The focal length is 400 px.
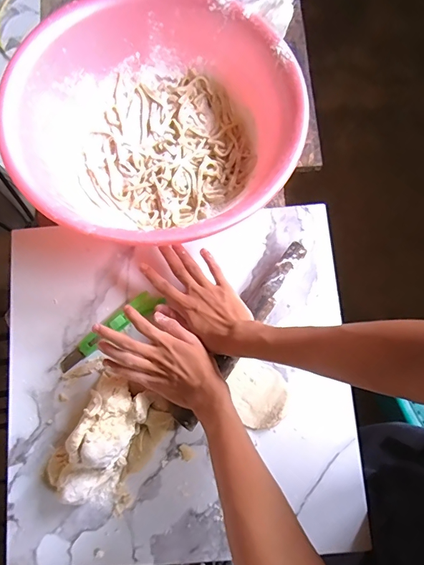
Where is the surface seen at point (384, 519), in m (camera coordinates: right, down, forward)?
(0.220, 0.302, 0.499)

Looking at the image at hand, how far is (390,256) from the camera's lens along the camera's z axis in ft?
4.791

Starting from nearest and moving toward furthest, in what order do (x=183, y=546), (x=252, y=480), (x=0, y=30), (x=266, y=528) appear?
(x=266, y=528)
(x=252, y=480)
(x=183, y=546)
(x=0, y=30)

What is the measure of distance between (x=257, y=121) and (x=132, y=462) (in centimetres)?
54.4

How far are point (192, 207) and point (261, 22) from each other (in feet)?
0.912

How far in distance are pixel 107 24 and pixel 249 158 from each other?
295 mm

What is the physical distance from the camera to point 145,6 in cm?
62.5

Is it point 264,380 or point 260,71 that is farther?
point 260,71

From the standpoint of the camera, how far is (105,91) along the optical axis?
0.680 metres

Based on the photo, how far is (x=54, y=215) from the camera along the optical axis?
502 mm

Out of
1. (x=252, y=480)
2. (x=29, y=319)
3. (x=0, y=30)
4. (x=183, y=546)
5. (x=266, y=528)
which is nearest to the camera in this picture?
(x=266, y=528)

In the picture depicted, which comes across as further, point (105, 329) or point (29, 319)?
point (29, 319)

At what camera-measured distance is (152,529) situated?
52.1 centimetres

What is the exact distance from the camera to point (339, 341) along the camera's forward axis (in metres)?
0.396

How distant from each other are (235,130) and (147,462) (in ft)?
1.736

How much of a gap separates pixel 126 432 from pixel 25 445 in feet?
0.522

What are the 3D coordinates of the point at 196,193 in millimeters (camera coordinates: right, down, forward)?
(-24, -137, 625)

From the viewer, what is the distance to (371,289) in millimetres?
1416

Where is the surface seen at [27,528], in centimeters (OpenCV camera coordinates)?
(-25.1, 33.4, 52.1)

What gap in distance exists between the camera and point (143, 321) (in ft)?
1.650

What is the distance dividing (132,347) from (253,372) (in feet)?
0.598

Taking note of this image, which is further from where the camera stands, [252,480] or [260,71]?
[260,71]

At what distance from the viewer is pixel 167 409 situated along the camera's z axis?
540mm
